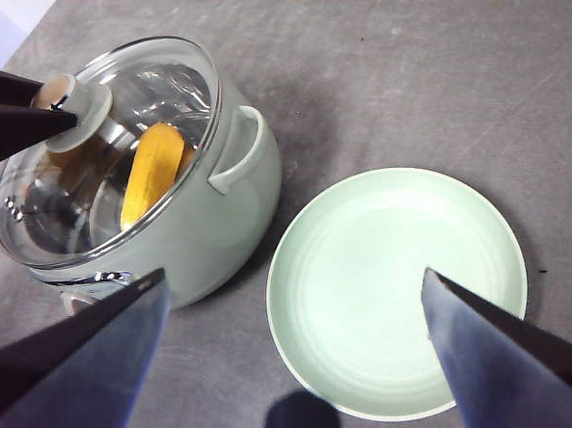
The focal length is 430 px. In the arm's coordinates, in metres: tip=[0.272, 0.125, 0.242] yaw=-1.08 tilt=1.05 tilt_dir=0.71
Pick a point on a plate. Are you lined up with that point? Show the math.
Plate: pixel (351, 258)
Where the gripper would land if lowered vertically: (407, 415)
Gap right in the image ≈ -0.028 m
Gap up in the image ≈ 0.123 m
Image right, in the arm's axes = (cos(yaw), sin(yaw)) = (cos(-1.08), sin(-1.08)) = (0.471, -0.882)
Image up, in the arm's axes = (-sin(yaw), cos(yaw)) = (0.882, 0.471)
Move = gap right × image right + gap up × image up = -0.028 × (0.471, -0.882) + 0.123 × (0.882, 0.471) = (0.095, 0.083) m
New position = tip + move = (0.272, 0.125) + (0.095, 0.083) = (0.367, 0.208) m
Length of the move = √(0.095² + 0.083²) = 0.126 m
Lined up (within 0.02 m)? 0.126 ≥ 0.02, so no
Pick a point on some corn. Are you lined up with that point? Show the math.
Corn: pixel (160, 146)
Where the gripper would land if lowered vertically: (407, 415)
Gap right in the image ≈ -0.199 m
Gap up in the image ≈ 0.241 m
Image right, in the arm's axes = (cos(yaw), sin(yaw)) = (cos(-1.08), sin(-1.08)) = (0.471, -0.882)
Image up, in the arm's axes = (-sin(yaw), cos(yaw)) = (0.882, 0.471)
Move = gap right × image right + gap up × image up = -0.199 × (0.471, -0.882) + 0.241 × (0.882, 0.471) = (0.119, 0.289) m
New position = tip + move = (0.272, 0.125) + (0.119, 0.289) = (0.391, 0.414) m
Length of the move = √(0.119² + 0.289²) = 0.313 m
Lined up (within 0.02 m)? 0.313 ≥ 0.02, so no
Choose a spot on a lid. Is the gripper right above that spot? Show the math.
Lid: pixel (62, 187)
Where the gripper would land if lowered vertically: (407, 415)
Gap right in the image ≈ -0.296 m
Gap up in the image ≈ 0.205 m
Image right, in the arm's axes = (cos(yaw), sin(yaw)) = (cos(-1.08), sin(-1.08)) = (0.471, -0.882)
Image up, in the arm's axes = (-sin(yaw), cos(yaw)) = (0.882, 0.471)
Move = gap right × image right + gap up × image up = -0.296 × (0.471, -0.882) + 0.205 × (0.882, 0.471) = (0.041, 0.358) m
New position = tip + move = (0.272, 0.125) + (0.041, 0.358) = (0.313, 0.483) m
Length of the move = √(0.041² + 0.358²) = 0.360 m
Lined up (within 0.02 m)? 0.360 ≥ 0.02, so no
